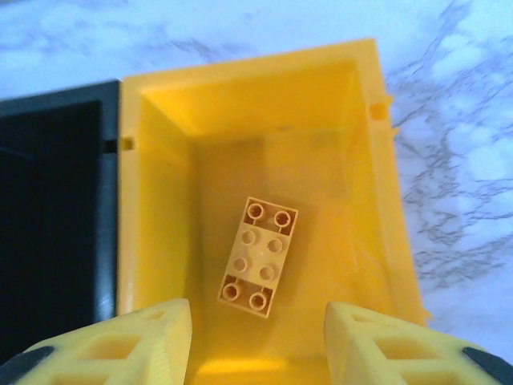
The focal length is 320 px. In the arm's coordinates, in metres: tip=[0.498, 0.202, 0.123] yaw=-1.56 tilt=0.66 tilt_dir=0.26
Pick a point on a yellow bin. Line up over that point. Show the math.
Yellow bin: pixel (289, 130)
Where the gripper would land: (290, 289)
Error right in the image ≈ 0.001 m
Error up in the image ≈ 0.102 m
Image right, in the arm's axes = (cos(yaw), sin(yaw)) = (cos(-1.56), sin(-1.56)) = (0.011, -1.000)
Image up, in the arm's axes = (-sin(yaw), cos(yaw)) = (1.000, 0.011)
Move = error right × image right + error up × image up = 0.001 × (0.011, -1.000) + 0.102 × (1.000, 0.011) = (0.102, 0.000) m
New position = tip + move = (0.498, 0.202) + (0.102, 0.000) = (0.600, 0.202) m
Length of the move = √(0.102² + 0.000²) = 0.102 m
Already lined up (within 0.02 m)? 0.102 ≥ 0.02, so no
